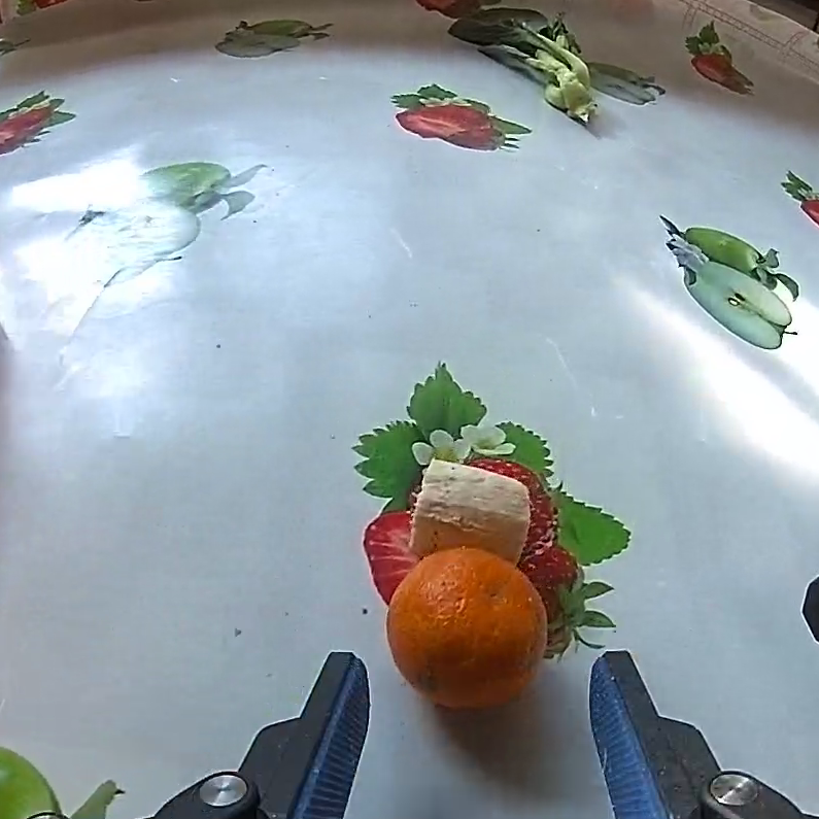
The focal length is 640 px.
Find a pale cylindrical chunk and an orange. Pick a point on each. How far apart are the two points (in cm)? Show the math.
Pale cylindrical chunk: at (467, 522), depth ≈ 15.2 cm
Orange: at (467, 625), depth ≈ 12.8 cm
Offset in the image plane ≈ 2.0 cm
Depth offset = 15.2 - 12.8 = 2.4 cm
Straight-line distance = √(offset in the image plane² + depth offset²) = √(2.0² + 2.4²) = 3.1 cm
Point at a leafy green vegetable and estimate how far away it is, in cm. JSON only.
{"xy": [550, 62], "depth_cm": 34.9}
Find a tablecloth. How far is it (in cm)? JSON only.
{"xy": [302, 323], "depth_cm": 20.4}
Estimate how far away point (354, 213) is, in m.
0.24
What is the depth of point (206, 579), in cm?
15.2
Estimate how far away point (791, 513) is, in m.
0.20
